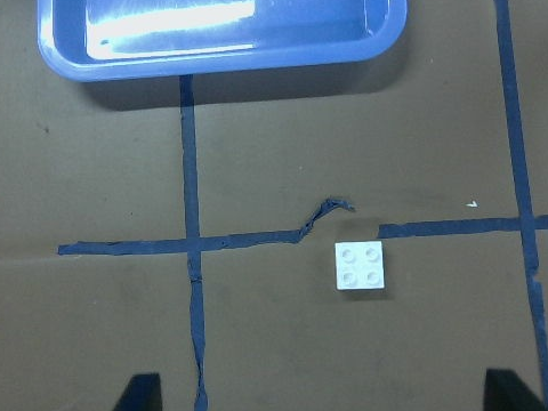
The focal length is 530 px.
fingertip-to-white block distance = 204 mm
